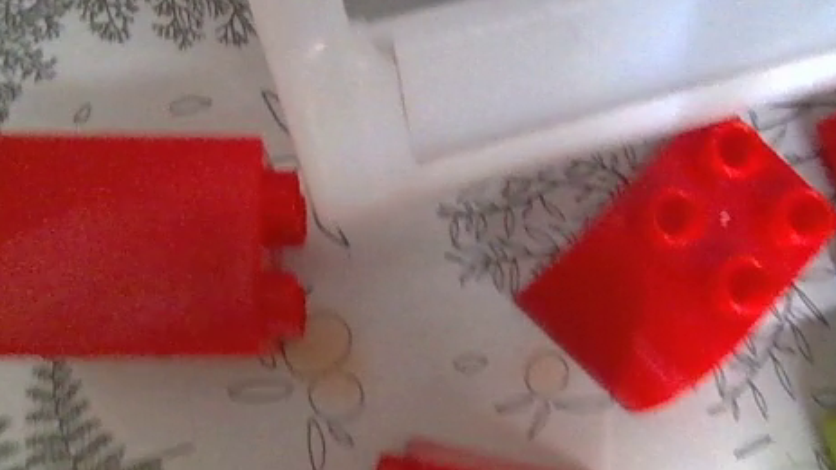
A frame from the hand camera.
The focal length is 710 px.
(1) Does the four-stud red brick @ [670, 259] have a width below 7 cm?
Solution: Yep
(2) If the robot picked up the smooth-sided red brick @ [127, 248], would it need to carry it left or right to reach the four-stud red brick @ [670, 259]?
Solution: Right
